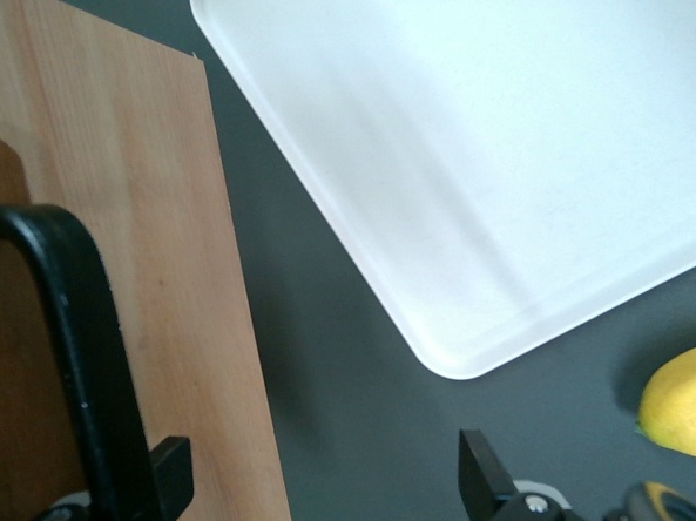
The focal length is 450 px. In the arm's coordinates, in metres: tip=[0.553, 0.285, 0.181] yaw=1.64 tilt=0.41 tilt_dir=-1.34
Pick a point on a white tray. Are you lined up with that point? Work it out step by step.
White tray: pixel (509, 158)
Where the gripper would land: (443, 305)
Error right in the picture ≈ 0.043 m
Error up in the picture ≈ 0.101 m
Picture right, in the arm's axes = (cos(yaw), sin(yaw)) = (cos(1.64), sin(1.64)) = (-0.069, 0.998)
Picture up, in the arm's axes = (-sin(yaw), cos(yaw)) = (-0.998, -0.069)
Move = error right * picture right + error up * picture up = 0.043 * (-0.069, 0.998) + 0.101 * (-0.998, -0.069) = (-0.104, 0.036) m
New position = tip + move = (0.553, 0.285) + (-0.104, 0.036) = (0.449, 0.321) m
Distance to move = sqrt((-0.104)^2 + 0.036^2) = 0.110 m
Lined up (within 0.02 m)? 0.110 >= 0.02, so no
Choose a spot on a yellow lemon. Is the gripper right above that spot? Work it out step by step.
Yellow lemon: pixel (678, 411)
Where the gripper would land: (443, 305)
Error right in the picture ≈ 0.141 m
Error up in the picture ≈ -0.042 m
Picture right, in the arm's axes = (cos(yaw), sin(yaw)) = (cos(1.64), sin(1.64)) = (-0.069, 0.998)
Picture up, in the arm's axes = (-sin(yaw), cos(yaw)) = (-0.998, -0.069)
Move = error right * picture right + error up * picture up = 0.141 * (-0.069, 0.998) + (-0.042) * (-0.998, -0.069) = (0.032, 0.144) m
New position = tip + move = (0.553, 0.285) + (0.032, 0.144) = (0.585, 0.429) m
Distance to move = sqrt(0.032^2 + 0.144^2) = 0.148 m
Lined up (within 0.02 m)? 0.148 >= 0.02, so no
